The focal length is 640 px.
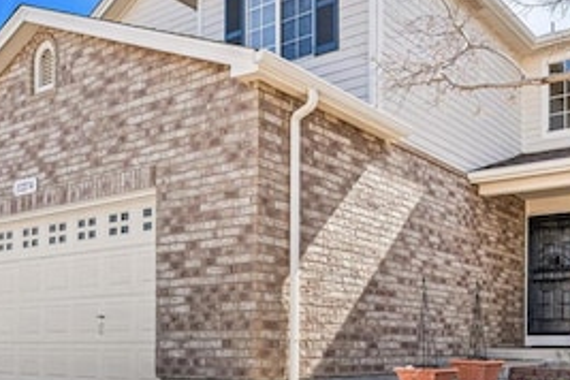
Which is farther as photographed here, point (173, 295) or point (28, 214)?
point (28, 214)

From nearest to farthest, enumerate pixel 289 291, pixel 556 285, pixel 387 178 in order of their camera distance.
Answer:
1. pixel 289 291
2. pixel 387 178
3. pixel 556 285

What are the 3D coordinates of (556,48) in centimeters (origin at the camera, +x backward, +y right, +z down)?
(-1165, 511, -271)

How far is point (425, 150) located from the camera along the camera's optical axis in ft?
31.9

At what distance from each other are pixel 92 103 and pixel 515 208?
23.8 feet

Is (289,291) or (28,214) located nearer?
(289,291)

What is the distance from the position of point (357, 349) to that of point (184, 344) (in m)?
2.10

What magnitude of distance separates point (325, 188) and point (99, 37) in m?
3.58

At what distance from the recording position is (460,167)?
10.4 m

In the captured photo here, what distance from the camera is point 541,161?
10001 millimetres

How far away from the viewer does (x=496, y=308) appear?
10.7 meters

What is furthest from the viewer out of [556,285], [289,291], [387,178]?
[556,285]

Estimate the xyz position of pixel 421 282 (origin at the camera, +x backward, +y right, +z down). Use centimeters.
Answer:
(-925, 203, 137)

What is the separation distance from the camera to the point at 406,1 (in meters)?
9.70

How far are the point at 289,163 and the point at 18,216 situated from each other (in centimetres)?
461

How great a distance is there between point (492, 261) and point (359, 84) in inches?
160

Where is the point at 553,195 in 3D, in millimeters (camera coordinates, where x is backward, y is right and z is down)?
(-11079, 4923, 59)

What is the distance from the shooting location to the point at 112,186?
864 cm

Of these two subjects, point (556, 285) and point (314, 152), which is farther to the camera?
point (556, 285)

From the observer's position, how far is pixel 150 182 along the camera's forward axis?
820cm

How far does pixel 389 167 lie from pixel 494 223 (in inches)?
126

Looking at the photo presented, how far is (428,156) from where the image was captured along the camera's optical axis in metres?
9.76

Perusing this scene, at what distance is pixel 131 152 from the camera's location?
28.0ft
